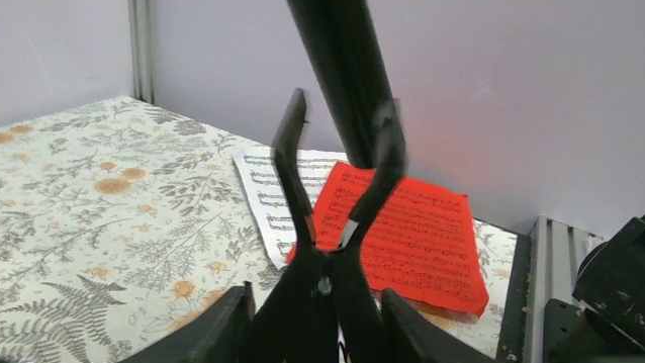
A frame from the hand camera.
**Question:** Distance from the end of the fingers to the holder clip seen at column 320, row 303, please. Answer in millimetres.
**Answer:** around 29 mm

